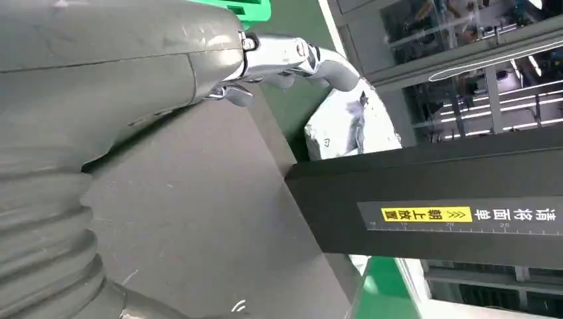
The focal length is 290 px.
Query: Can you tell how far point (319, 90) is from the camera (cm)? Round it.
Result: 62 centimeters
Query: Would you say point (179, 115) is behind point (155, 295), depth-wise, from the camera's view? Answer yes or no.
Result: yes
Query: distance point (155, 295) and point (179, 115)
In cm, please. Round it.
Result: 17 centimeters
